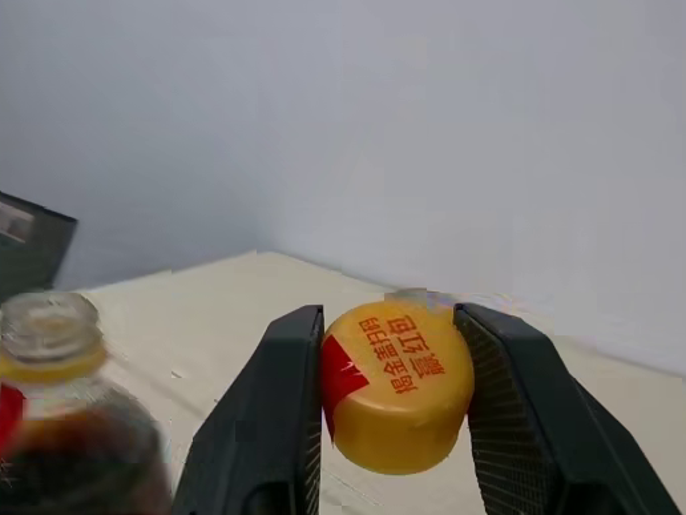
The spot at column 388, row 353 is at a depth of 8.4 cm.
Measured in 3D, the distance from the spot at column 251, row 391 to the yellow cap @ column 398, row 385 is 2.3 cm.
As the crow flies, the spot at column 592, row 434 to the spot at column 346, row 326 is 4.1 cm.
The depth of the yellow cap @ column 398, row 385 is 7.9 cm.
distance from the spot at column 49, row 224 to the spot at column 388, row 353 is roughly 88.7 cm
Between the spot at column 415, row 294 and the spot at column 251, row 391, the nearer to the camera turns out to be the spot at column 251, row 391.
Between the spot at column 49, row 224 and the spot at column 640, row 355, the nearer to the camera turns out to be the spot at column 640, row 355.
